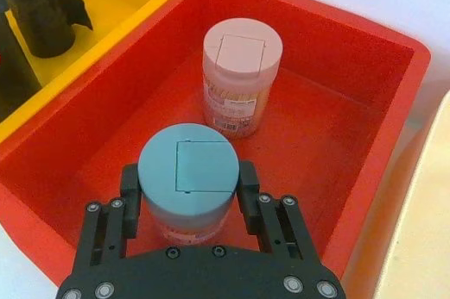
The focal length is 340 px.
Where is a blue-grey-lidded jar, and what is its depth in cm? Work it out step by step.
Pixel: (187, 163)
Endpoints: (141, 184), (236, 184)
Apparent size = 236 - 141 = 95 px
Real size ≈ 4.1 cm
Depth = focal length · real size / apparent size = 340 · 4.1 / 95 = 14.7 cm
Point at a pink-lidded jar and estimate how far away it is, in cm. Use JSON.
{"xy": [244, 48], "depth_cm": 21.3}
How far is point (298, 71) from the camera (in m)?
0.295
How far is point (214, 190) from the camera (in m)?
0.146
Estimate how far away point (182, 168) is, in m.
0.150
